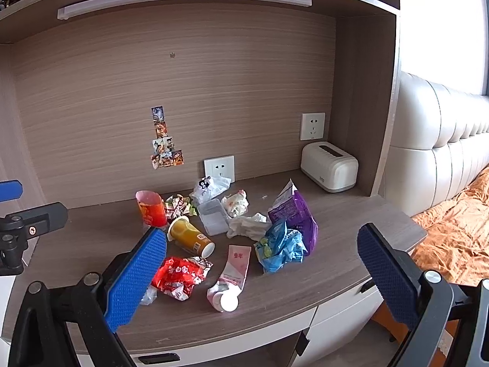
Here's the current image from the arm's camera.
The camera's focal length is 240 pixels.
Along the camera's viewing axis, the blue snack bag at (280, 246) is 381mm out.
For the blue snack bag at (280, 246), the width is 87mm.
